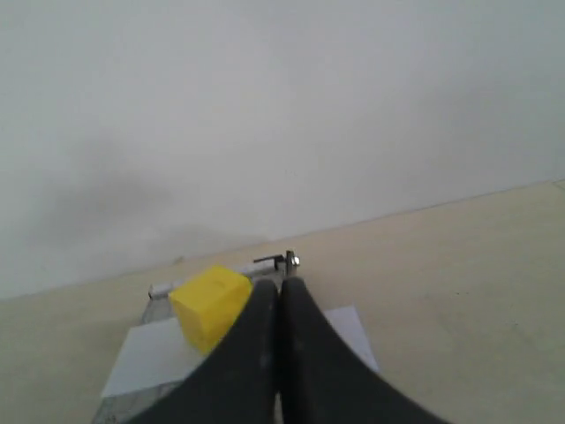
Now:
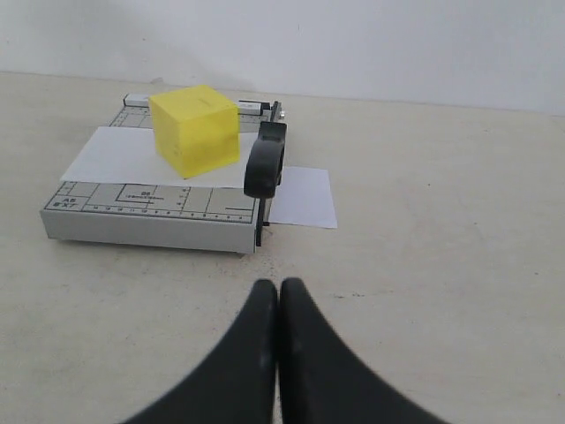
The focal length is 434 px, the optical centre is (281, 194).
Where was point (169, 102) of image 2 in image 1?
[186, 293]
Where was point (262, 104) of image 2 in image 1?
[276, 258]
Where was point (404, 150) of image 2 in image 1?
[422, 262]
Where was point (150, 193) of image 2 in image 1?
hidden
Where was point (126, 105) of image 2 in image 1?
[152, 298]
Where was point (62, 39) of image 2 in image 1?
[88, 250]
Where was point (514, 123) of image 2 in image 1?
[519, 202]
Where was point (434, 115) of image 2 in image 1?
[440, 216]
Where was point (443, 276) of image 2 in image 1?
[501, 397]
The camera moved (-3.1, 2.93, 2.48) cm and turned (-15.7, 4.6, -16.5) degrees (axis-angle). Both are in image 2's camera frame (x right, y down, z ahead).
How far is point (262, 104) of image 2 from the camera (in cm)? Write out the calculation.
In image 1: (276, 258)
Lens distortion: small
With the camera's turn undone = (276, 258) rotated by (15.7, -4.6, 16.5) degrees = (240, 131)
Disparity in y = 131 - 104 = 27 px
Pixels from centre = 131 - 194 = -63 px
Depth = (focal length · move down - pixels from centre · move ahead) / disparity = (434 · 2.93 - (-63) · 2.48) / 27 = (1271.62 - (-156.24)) / 27 = 1427.86 / 27 = 52.9 cm
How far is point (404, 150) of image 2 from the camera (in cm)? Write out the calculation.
In image 1: (422, 262)
Lens distortion: small
With the camera's turn undone = (422, 262) rotated by (15.7, -4.6, 16.5) degrees = (375, 175)
Disparity in x = 375 - 404 = -29 px
Pixels from centre = 375 - 281 = 94 px
Depth = (focal length · move right - pixels from centre · move ahead) / disparity = (434 · (-3.1) - 94 · 2.48) / (-29) = (-1345.4 - 233.12) / (-29) = -1578.52 / (-29) = 54.4 cm
